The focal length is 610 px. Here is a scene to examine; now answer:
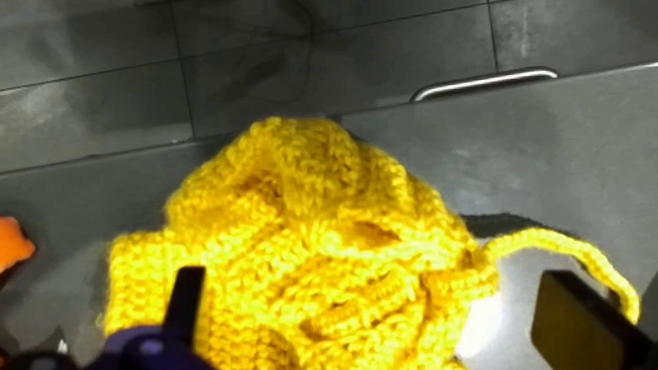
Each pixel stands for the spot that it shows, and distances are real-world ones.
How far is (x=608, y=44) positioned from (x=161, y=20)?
845mm

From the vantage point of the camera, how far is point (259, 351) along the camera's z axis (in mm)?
259

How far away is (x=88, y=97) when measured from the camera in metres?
1.161

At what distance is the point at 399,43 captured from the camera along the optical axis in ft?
3.957

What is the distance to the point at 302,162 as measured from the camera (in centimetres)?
25.9

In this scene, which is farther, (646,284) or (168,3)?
(168,3)

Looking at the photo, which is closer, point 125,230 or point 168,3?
point 125,230

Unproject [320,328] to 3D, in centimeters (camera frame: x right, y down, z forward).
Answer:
(-0.4, 6.1, 25.5)

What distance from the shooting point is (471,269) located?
0.270 m

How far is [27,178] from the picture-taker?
0.300m

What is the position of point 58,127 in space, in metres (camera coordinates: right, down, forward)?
(-0.527, -0.114, 1.157)

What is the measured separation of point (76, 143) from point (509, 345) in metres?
1.036

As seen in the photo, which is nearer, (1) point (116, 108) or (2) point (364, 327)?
(2) point (364, 327)

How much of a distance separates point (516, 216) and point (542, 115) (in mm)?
51

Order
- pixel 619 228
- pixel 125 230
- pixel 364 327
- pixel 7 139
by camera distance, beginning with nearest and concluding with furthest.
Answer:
pixel 364 327 → pixel 125 230 → pixel 619 228 → pixel 7 139

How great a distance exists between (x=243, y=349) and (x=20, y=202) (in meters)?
0.143

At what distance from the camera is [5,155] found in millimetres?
1149

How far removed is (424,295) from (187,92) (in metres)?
0.984

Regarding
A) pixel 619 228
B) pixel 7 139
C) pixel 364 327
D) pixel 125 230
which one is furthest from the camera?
pixel 7 139

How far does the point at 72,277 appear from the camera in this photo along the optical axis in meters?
0.303

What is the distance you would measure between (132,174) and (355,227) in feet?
0.398

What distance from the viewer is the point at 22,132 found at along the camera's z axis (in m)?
1.151

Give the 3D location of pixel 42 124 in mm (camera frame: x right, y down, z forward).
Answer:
(-559, -119, 1154)
